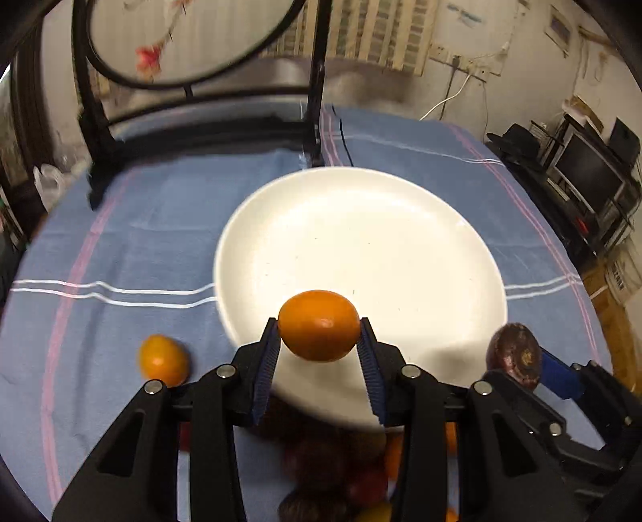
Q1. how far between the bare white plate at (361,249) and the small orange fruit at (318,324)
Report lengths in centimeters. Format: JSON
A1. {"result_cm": 14.5}

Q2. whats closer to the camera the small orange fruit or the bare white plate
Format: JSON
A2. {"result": "small orange fruit"}

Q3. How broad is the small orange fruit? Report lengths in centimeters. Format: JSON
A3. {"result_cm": 3.7}

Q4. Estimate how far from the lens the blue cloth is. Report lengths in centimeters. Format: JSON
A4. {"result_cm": 21.2}

